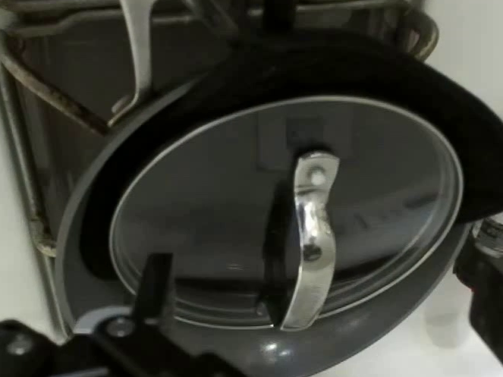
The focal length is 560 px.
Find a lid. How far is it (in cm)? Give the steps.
Position in the image: (202, 199)
Edges: (110, 248), (460, 175)
Apparent size = sqrt((460 - 110)^2 + (248 - 175)^2) = 358 px
True size: about 16.2 cm
Depth = focal length * true size / apparent size = 560 * 16.2 / 358 = 25.3 cm
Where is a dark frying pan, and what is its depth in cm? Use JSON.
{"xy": [290, 65], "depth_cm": 18.9}
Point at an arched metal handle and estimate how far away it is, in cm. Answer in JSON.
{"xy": [316, 165], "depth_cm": 22.2}
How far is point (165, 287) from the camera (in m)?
0.138
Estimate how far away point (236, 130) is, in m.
0.212
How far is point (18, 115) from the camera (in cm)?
27.2
